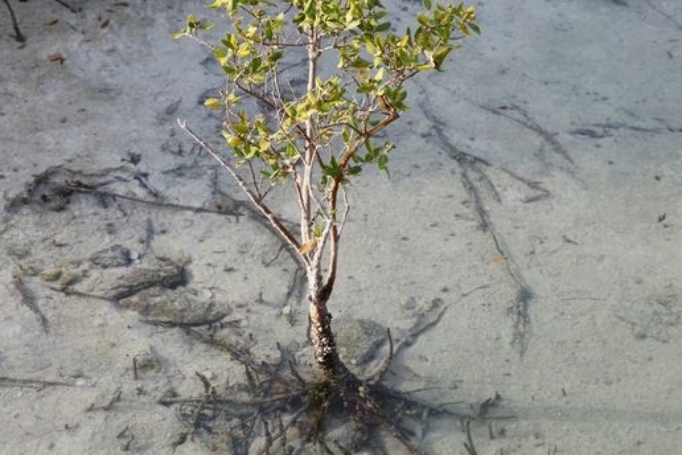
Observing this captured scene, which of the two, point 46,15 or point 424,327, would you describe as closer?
point 424,327

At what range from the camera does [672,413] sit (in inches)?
125

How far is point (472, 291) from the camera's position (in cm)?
351

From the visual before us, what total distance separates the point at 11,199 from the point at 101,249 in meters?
0.35

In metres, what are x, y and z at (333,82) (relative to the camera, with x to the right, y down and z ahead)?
(-0.02, -0.30, 2.78)

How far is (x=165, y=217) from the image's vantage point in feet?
12.2

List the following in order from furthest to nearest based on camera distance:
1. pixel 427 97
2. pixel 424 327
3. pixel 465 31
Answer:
pixel 427 97 → pixel 424 327 → pixel 465 31

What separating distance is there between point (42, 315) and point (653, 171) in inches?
70.8

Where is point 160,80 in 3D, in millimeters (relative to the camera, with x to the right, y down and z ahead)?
(-580, -474, 4302)

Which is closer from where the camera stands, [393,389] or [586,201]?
[393,389]

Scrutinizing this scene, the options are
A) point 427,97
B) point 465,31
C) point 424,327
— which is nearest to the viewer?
point 465,31

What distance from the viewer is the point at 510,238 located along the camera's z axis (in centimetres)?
369

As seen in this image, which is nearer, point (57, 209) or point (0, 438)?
point (0, 438)

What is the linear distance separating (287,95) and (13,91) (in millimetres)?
869

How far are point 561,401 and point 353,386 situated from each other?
1.62 ft

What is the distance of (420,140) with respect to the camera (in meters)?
4.05

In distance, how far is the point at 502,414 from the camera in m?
3.18

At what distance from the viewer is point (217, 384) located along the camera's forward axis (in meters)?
3.22

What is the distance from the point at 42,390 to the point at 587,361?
1.32m

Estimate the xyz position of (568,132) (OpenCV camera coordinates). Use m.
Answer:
(0.69, -0.29, 4.10)

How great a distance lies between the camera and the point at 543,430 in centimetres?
313

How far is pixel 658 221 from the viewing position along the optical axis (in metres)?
3.76

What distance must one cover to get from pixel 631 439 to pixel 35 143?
6.44 ft
